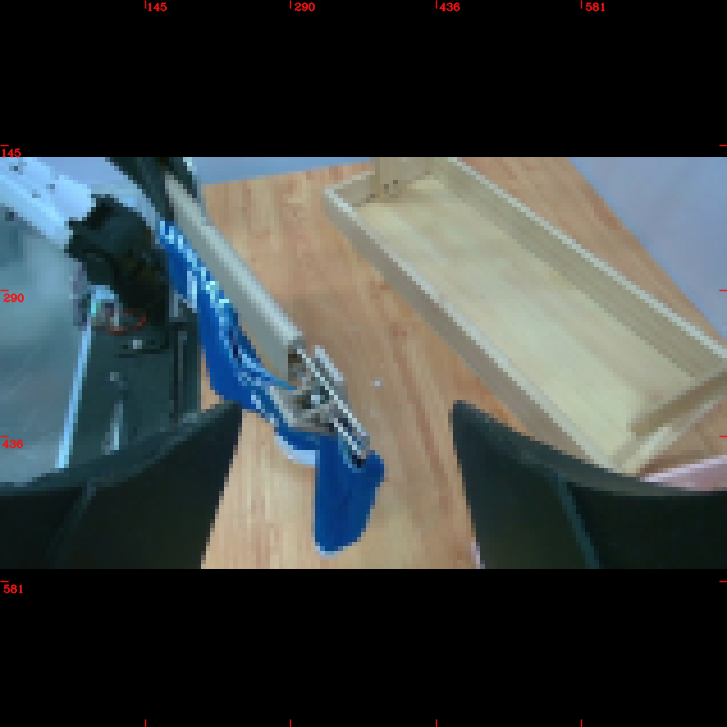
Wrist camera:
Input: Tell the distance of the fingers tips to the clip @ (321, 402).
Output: Measured from the fingertips, the clip @ (321, 402) is 0.010 metres away.
